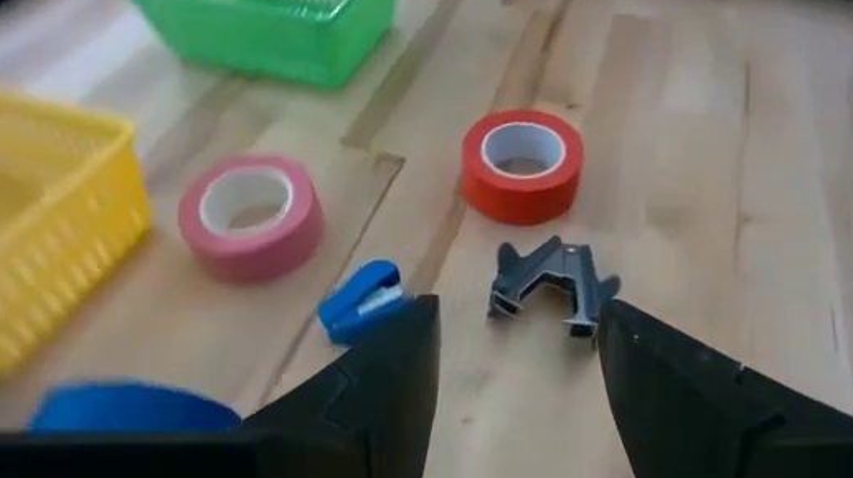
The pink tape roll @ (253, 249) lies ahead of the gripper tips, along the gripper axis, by 11.4 cm.
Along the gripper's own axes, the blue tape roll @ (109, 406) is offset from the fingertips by 11.2 cm to the left, 4.2 cm down and 2.5 cm forward.
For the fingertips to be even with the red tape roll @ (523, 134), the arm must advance 18.5 cm.
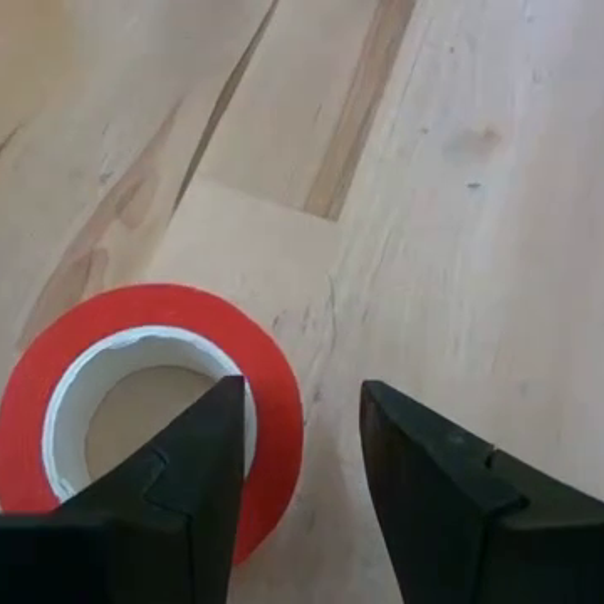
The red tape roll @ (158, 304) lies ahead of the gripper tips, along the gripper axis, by 1.3 cm.
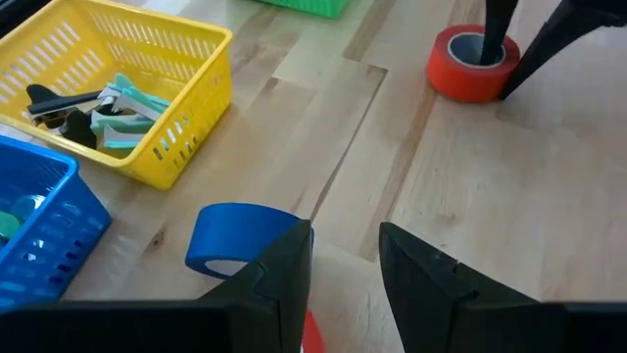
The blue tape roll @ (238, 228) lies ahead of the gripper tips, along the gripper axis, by 2.4 cm.
